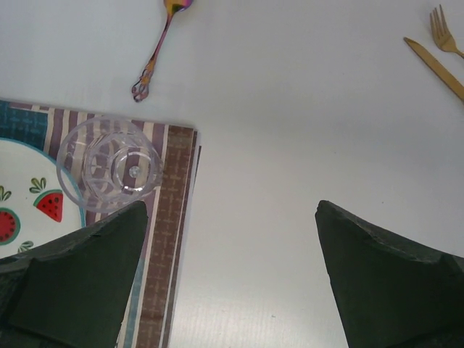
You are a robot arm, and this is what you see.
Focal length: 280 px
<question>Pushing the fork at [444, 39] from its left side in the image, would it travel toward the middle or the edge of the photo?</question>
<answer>The edge.</answer>
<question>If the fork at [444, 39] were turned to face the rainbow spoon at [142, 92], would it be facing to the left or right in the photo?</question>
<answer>Left.</answer>
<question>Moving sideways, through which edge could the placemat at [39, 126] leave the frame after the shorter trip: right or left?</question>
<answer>Left.</answer>
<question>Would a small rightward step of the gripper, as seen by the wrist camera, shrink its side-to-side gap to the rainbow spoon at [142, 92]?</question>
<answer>No.</answer>
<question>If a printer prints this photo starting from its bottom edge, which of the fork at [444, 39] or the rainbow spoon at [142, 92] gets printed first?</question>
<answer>The rainbow spoon.</answer>
